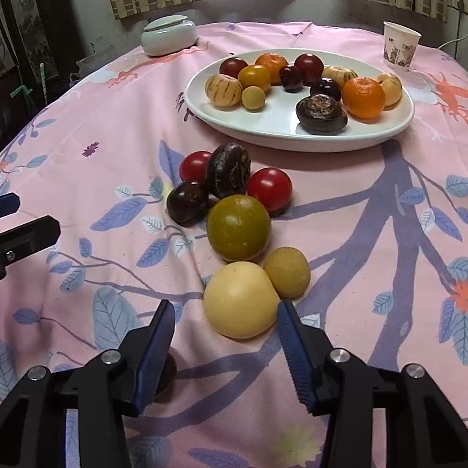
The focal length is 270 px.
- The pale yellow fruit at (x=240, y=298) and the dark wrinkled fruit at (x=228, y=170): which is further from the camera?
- The dark wrinkled fruit is more distant.
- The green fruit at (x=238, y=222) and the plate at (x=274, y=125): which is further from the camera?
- The plate is more distant.
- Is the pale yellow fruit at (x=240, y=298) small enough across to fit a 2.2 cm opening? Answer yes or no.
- No
